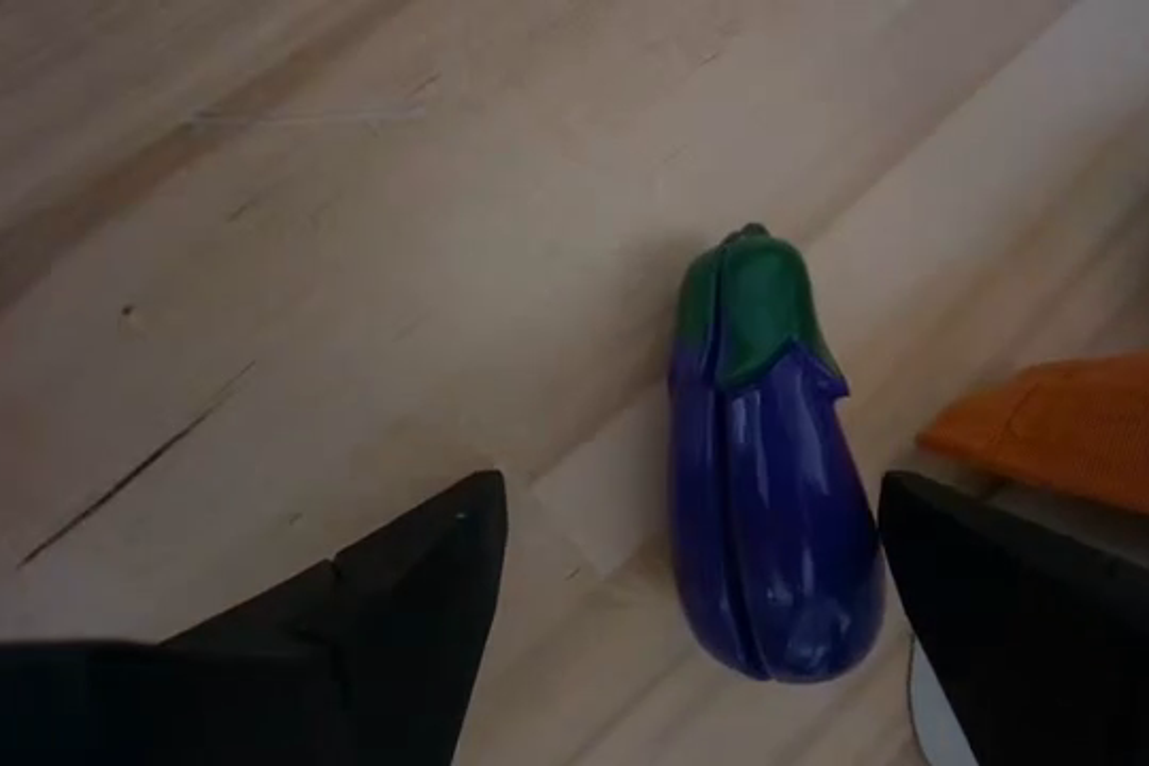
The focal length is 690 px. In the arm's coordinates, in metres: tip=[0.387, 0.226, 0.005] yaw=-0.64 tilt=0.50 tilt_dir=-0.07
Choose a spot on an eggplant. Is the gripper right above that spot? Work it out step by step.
Eggplant: at (769, 469)
Going straight down, the gripper lands at: (698, 509)
Offset right in the image ≈ 0.001 m
Offset up in the image ≈ 0.010 m
Image right, in the arm's axes = (cos(yaw), sin(yaw)) = (cos(-0.64), sin(-0.64)) = (0.802, -0.597)
Image up, in the arm's axes = (-sin(yaw), cos(yaw)) = (0.597, 0.802)
Move = offset right × image right + offset up × image up = 0.001 × (0.802, -0.597) + 0.010 × (0.597, 0.802) = (0.007, 0.007) m
Target = tip + move = (0.387, 0.226) + (0.007, 0.007) = (0.394, 0.233) m
Distance to move = √(0.007² + 0.007²) = 0.010 m
Lined up (within 0.02 m)? 0.010 < 0.02, so yes
